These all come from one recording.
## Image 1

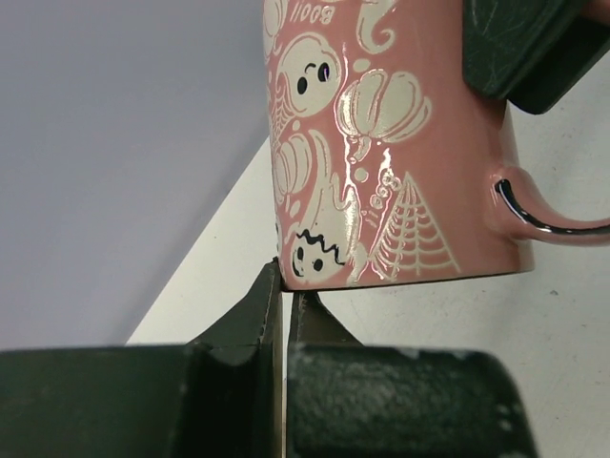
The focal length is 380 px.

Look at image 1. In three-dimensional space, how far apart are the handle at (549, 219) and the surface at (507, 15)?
5 centimeters
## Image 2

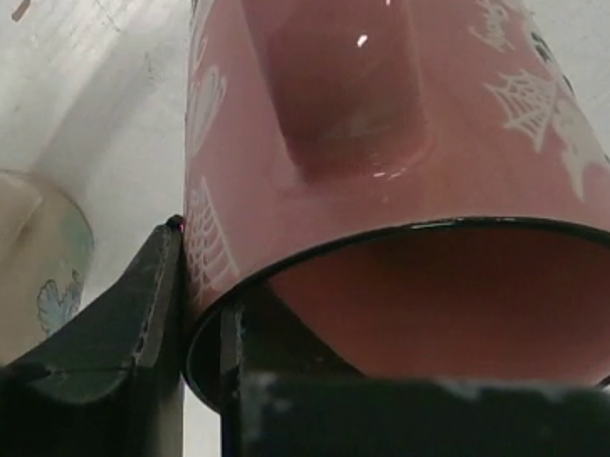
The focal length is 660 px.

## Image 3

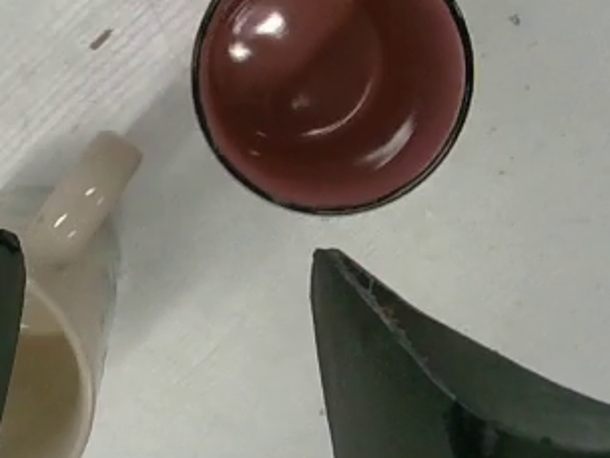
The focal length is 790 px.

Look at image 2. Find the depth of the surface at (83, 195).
28 centimeters
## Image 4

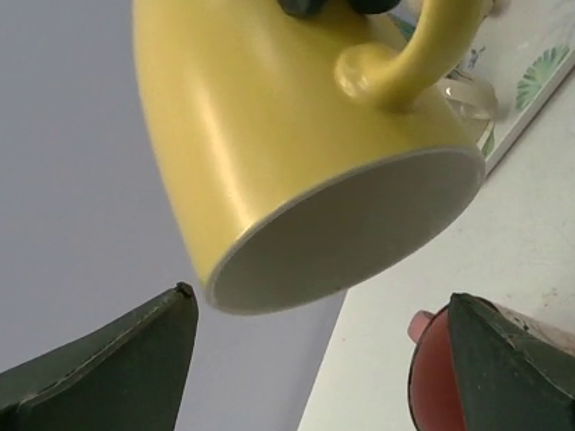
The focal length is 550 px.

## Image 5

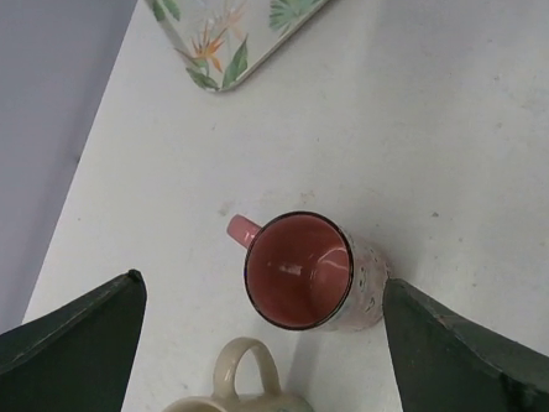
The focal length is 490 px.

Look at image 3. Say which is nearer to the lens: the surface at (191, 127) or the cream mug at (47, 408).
the cream mug at (47, 408)
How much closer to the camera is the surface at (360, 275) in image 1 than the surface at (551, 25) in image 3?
26 centimeters
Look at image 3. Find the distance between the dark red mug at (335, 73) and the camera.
35 centimeters
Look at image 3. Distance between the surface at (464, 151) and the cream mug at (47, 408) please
22 centimeters
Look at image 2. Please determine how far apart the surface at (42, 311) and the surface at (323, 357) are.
18 centimeters
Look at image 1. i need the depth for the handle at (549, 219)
9 centimeters
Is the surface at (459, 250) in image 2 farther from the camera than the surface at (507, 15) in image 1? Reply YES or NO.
YES
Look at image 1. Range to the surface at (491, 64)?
9 centimeters
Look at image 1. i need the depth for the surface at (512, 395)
3 centimeters
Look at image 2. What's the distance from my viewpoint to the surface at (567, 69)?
26 centimeters
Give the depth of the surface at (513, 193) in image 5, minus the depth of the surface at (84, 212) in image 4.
-25 centimeters
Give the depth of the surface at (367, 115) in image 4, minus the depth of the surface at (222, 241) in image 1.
-46 centimeters
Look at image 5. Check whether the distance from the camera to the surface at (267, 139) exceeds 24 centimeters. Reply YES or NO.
YES
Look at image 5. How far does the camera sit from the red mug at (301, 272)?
44 centimeters
